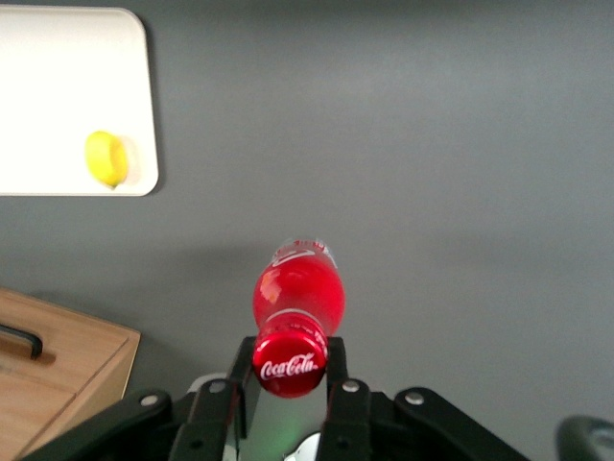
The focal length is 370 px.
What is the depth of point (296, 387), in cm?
13.1
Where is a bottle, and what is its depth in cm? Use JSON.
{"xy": [299, 297], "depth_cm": 18.1}
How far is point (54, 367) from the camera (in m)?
0.537
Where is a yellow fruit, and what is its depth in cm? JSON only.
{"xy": [106, 153], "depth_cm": 52.4}
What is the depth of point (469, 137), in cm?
58.1
